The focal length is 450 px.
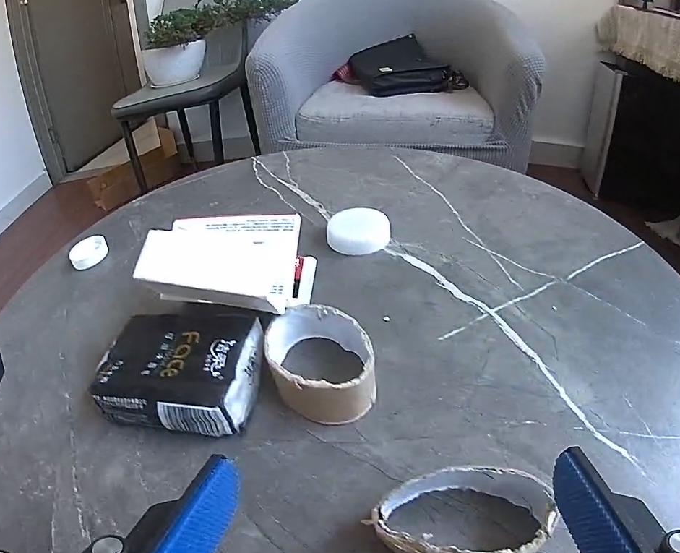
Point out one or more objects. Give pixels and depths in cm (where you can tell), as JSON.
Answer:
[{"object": "small white ring", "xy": [89, 253]}, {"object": "cardboard tape core", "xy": [321, 376]}, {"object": "white lid", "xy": [358, 231], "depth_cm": 26.7}, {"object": "black tissue pack", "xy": [179, 376], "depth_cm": 17.4}, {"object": "white carton", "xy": [222, 267], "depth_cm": 18.5}, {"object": "round grey marble table", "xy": [613, 350], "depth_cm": 18.7}]

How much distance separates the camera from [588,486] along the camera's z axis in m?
0.08

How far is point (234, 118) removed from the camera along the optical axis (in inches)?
67.30

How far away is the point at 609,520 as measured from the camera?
6.6 cm

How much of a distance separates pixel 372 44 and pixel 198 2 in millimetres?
627

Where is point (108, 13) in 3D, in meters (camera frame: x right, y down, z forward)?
(-1.447, -1.630, 2.083)

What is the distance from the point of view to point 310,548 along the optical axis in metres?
0.13

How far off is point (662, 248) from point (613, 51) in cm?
70.9

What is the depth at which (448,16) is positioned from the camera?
1.18 meters

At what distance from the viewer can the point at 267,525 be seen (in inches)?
5.54

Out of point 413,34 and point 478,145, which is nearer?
point 478,145

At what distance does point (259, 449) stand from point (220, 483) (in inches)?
2.79

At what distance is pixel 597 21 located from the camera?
1197 mm

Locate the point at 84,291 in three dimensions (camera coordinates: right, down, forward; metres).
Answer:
(-0.178, 0.005, 0.271)

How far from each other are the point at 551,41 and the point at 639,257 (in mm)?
1446

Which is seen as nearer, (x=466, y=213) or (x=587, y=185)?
(x=466, y=213)

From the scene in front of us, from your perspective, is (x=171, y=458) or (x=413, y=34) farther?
(x=413, y=34)

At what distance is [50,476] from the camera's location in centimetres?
16.0
